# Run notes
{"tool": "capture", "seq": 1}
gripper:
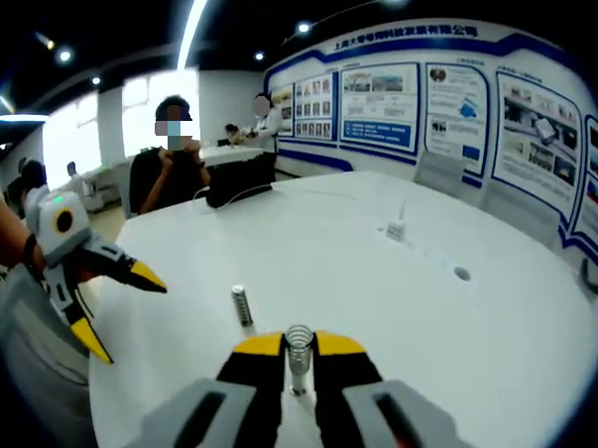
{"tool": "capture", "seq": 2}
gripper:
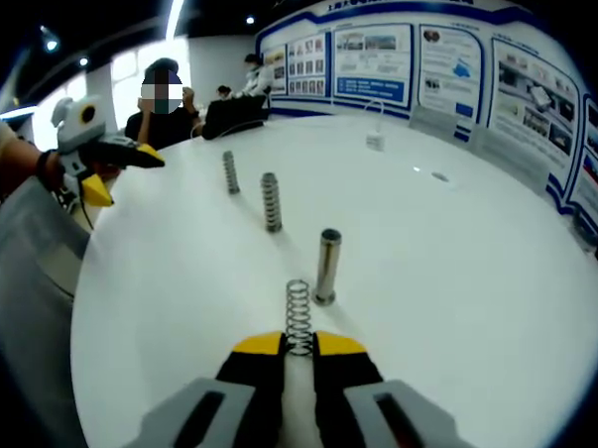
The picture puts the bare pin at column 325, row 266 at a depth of 11.5 centimeters.
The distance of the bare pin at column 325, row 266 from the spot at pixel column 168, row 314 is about 12.2 centimeters.
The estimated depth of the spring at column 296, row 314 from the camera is 12.8 centimeters.
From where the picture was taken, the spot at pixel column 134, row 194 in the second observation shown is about 29.6 centimeters away.
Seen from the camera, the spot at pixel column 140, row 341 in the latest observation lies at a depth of 10.1 centimeters.
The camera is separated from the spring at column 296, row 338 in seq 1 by 10.9 centimeters.
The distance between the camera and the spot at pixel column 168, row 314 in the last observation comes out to 12.3 centimeters.
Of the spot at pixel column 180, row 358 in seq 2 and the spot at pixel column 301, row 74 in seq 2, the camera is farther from the spot at pixel column 301, row 74 in seq 2.
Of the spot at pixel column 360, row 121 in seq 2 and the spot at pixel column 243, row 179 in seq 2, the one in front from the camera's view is the spot at pixel column 243, row 179 in seq 2.
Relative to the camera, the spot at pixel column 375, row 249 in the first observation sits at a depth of 37.6 centimeters.
